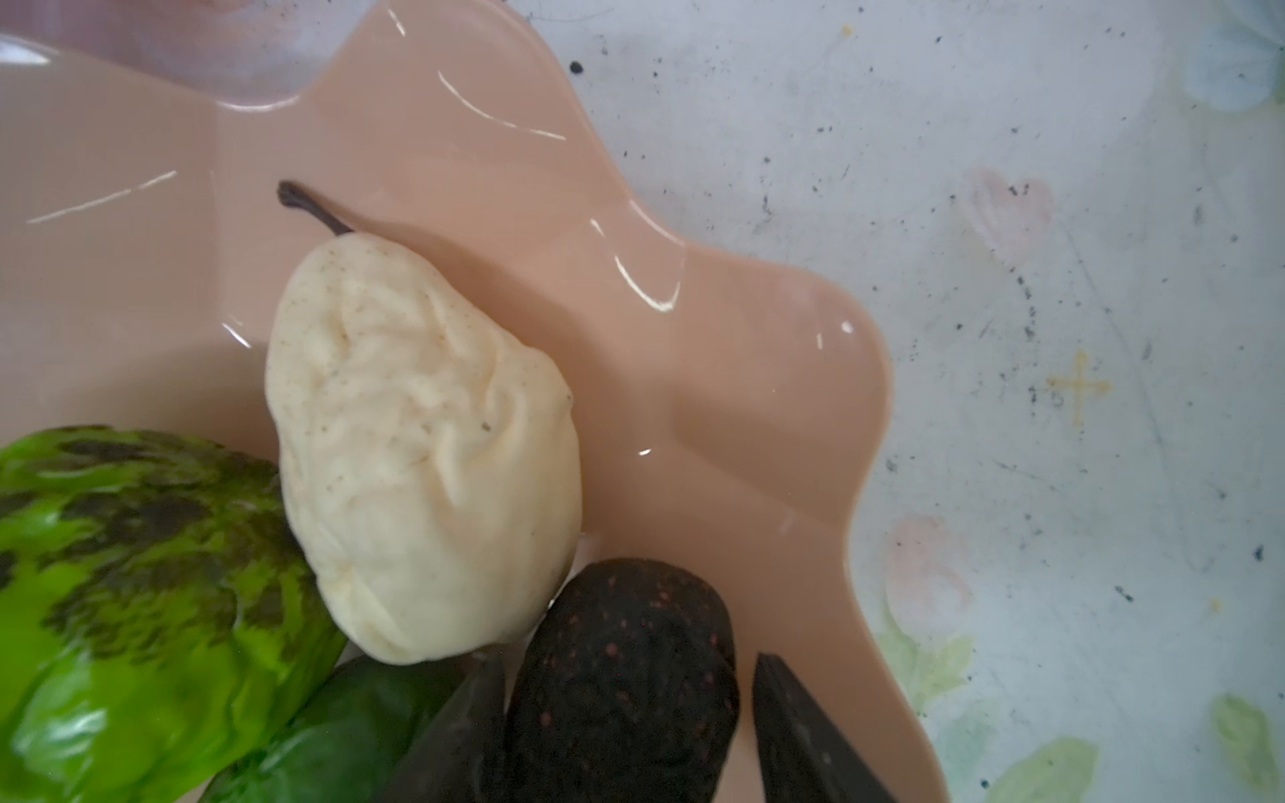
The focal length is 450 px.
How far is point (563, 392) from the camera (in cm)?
9.6
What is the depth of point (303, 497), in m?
0.088
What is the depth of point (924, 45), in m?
0.168
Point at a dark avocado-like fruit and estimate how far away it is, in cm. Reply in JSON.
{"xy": [626, 698], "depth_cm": 8.1}
